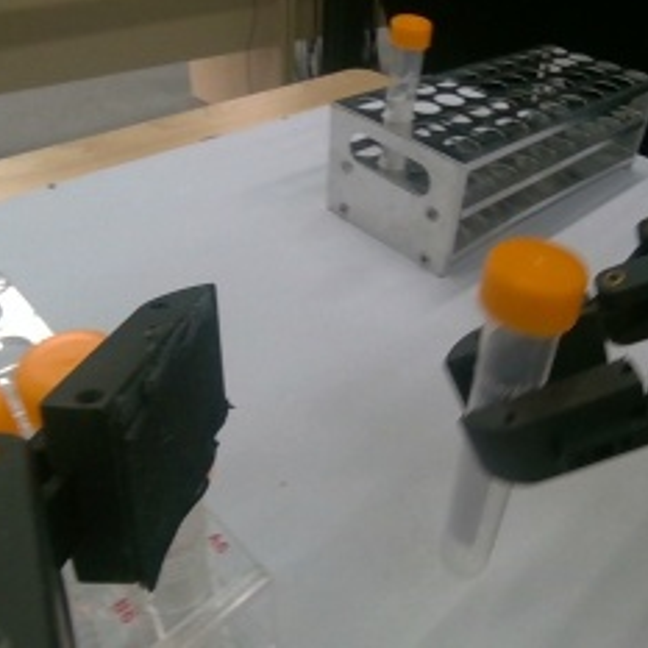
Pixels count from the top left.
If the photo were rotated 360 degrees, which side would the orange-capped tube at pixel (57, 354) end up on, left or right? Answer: Left
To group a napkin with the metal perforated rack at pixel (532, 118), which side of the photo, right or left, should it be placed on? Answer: Right
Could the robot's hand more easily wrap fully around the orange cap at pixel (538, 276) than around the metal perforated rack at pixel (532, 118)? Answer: Yes
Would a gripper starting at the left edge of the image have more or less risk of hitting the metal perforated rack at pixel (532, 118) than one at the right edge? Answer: Less
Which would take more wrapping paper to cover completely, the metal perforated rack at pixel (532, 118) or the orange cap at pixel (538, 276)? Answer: The metal perforated rack
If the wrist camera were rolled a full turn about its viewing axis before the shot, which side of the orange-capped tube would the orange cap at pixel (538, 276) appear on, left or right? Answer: Right
